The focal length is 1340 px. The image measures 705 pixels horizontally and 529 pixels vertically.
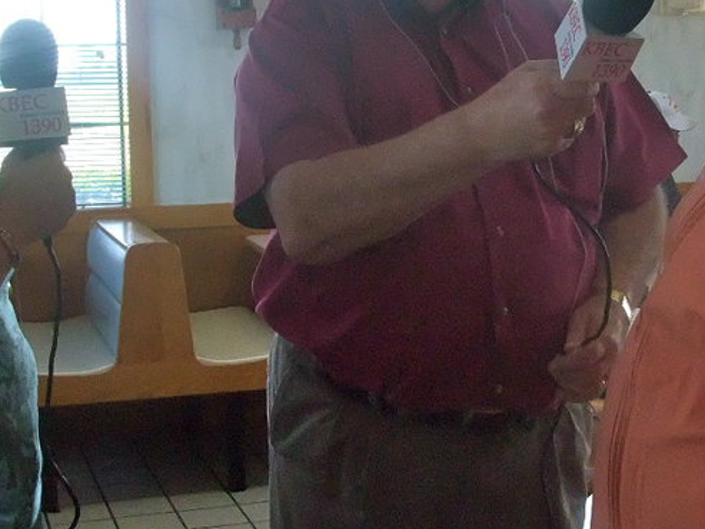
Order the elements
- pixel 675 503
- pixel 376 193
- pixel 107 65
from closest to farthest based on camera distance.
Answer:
pixel 675 503, pixel 376 193, pixel 107 65

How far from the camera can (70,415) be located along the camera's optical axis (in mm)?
5488

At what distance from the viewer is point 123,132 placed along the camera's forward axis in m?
6.02

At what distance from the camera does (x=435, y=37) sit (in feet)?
5.56

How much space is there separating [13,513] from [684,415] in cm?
94

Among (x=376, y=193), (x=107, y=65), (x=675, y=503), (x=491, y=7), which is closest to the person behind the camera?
(x=675, y=503)

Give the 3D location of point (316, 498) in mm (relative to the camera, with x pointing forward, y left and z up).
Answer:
(1658, 41, -283)

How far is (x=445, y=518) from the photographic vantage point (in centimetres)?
164

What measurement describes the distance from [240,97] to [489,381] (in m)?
0.45

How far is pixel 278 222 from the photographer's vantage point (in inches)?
61.7

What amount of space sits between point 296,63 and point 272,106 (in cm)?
6

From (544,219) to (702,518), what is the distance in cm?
69

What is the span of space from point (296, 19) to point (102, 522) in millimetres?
3200

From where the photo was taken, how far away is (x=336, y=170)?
58.5 inches

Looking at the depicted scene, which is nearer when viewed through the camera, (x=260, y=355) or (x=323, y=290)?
(x=323, y=290)

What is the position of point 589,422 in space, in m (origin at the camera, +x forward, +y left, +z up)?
(1.88, -0.33, -0.22)

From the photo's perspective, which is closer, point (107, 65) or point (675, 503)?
point (675, 503)

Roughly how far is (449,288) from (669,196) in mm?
3073

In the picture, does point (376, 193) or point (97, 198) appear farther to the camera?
point (97, 198)

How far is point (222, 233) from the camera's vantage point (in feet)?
19.6

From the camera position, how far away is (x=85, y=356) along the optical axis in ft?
16.2

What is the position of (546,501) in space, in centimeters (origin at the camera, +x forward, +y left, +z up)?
(170, -25, -30)

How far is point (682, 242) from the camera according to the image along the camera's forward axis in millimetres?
1042
